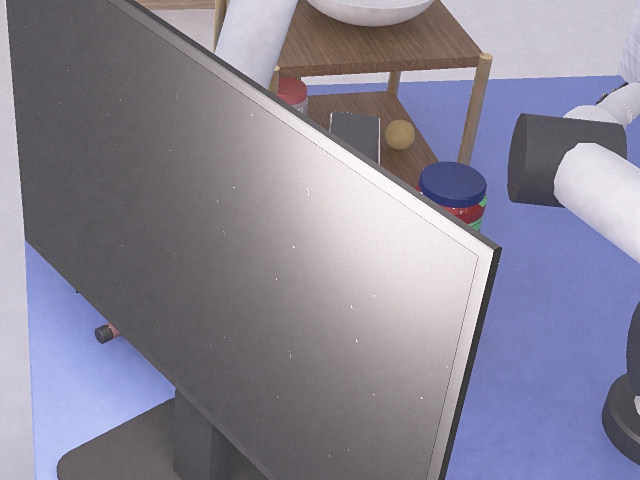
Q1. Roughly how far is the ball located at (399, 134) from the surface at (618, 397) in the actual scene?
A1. 0.52 m

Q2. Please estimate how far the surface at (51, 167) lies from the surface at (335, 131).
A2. 0.63 m

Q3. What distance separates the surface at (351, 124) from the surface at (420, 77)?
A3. 1.94 m

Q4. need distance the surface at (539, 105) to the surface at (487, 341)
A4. 0.59 m

